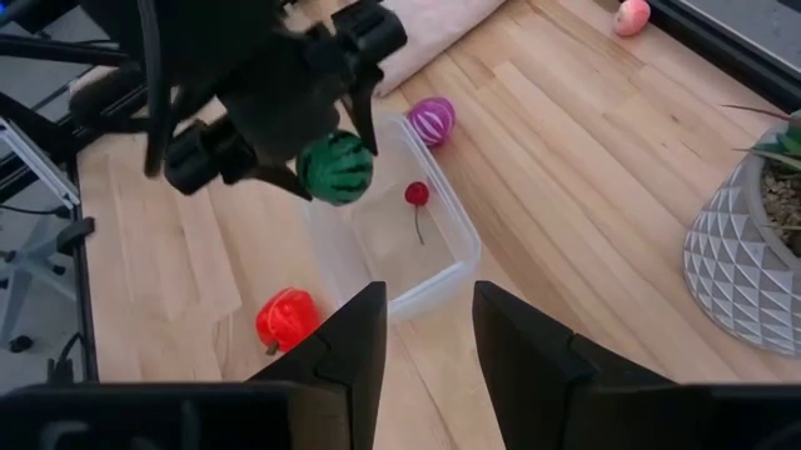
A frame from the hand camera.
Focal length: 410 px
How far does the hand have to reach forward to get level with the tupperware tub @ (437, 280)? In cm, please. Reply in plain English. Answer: The forward distance from the fingertips along the approach axis to the tupperware tub @ (437, 280) is 24.3 cm.
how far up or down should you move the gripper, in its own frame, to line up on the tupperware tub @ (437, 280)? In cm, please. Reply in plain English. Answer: The gripper's vertical error to the tupperware tub @ (437, 280), expressed in its own frame, is 12.3 cm down.
